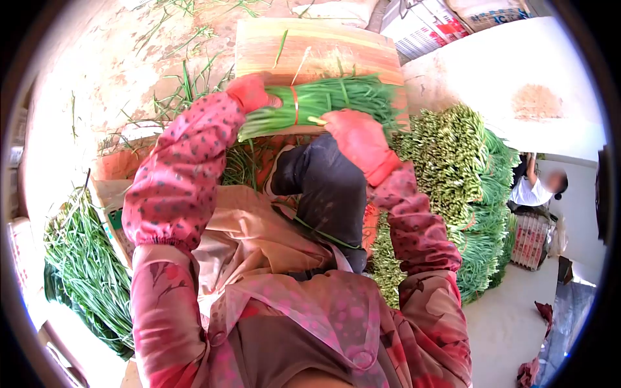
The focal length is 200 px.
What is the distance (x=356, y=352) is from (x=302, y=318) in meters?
0.074

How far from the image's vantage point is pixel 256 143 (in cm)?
71.9

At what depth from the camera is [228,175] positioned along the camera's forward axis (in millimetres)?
702

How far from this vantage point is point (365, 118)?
0.986 ft

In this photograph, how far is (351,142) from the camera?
0.952ft

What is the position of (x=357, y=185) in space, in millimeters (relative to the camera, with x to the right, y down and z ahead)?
(100, -21, 399)

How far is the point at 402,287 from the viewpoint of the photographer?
30.1 cm

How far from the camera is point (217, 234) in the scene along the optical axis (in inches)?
14.33

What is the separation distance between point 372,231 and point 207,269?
782 millimetres

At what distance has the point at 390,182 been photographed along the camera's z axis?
0.897 ft

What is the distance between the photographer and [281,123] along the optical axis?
0.419 metres

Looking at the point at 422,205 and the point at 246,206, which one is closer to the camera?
the point at 422,205

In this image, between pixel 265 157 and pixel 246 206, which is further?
pixel 265 157

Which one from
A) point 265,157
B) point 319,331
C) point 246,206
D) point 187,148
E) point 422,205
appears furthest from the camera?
point 265,157

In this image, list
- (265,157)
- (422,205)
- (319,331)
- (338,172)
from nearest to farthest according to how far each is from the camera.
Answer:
(319,331)
(422,205)
(338,172)
(265,157)

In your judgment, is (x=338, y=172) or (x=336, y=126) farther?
(x=338, y=172)

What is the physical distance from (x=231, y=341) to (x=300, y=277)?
190mm

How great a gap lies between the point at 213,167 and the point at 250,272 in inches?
7.84

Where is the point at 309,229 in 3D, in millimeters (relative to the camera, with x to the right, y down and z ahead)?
(1, 79, 458)

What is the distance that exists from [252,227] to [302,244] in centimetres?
10.8

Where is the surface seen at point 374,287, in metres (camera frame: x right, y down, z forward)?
(0.102, 0.142, 0.273)

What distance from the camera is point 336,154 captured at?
38.9 cm

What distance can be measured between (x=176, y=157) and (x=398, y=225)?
35.5 cm
